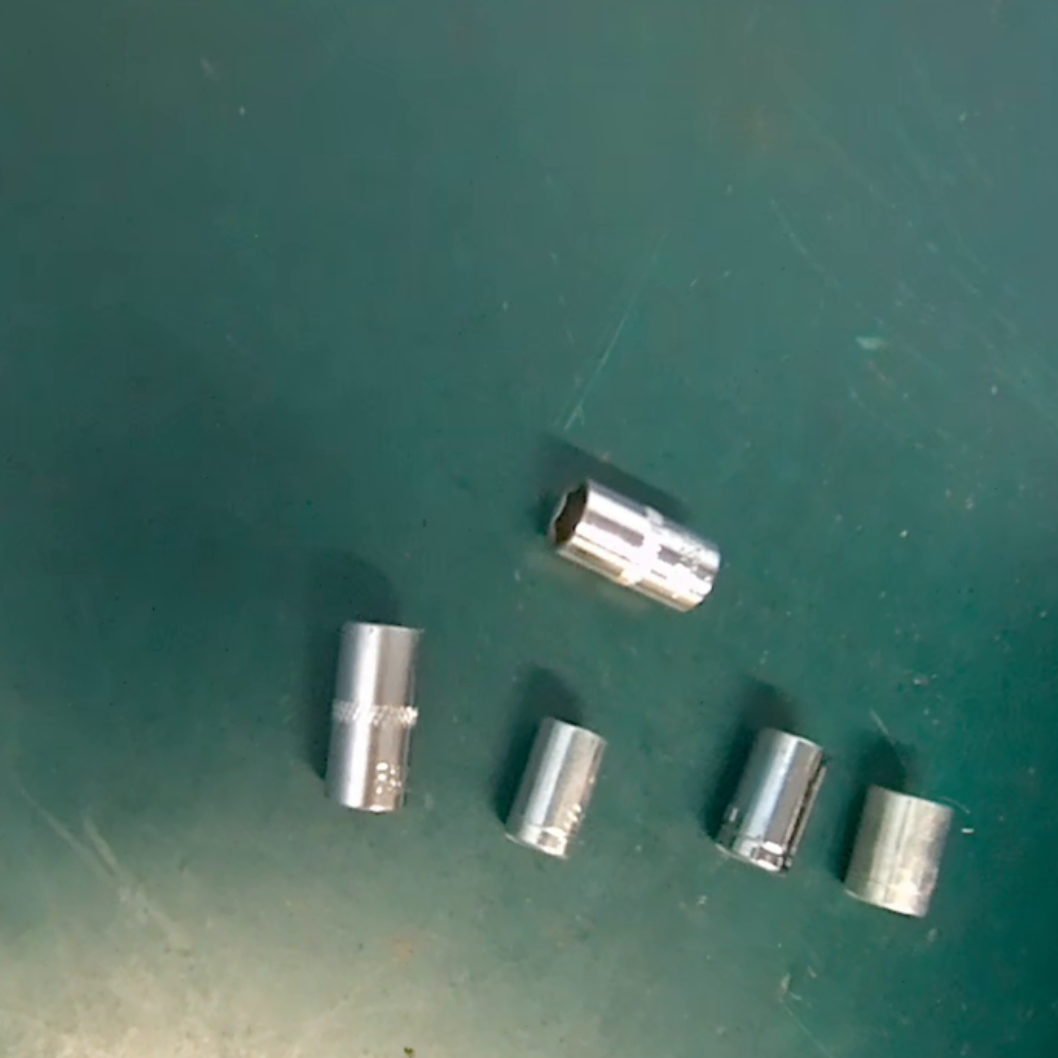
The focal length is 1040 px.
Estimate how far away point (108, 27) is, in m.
0.141
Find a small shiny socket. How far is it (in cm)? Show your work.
Position in the image: (569, 751)
Edge pixels: (535, 849), (577, 727)
Span in the image = sqrt((577 - 535)^2 + (849 - 727)^2) = 129 px
Real span ≈ 1.9 cm
Depth = focal length * real span / span in the image = 1040 * 1.9 / 129 = 15.3 cm
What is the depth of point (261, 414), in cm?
15.0
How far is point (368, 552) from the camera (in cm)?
15.6
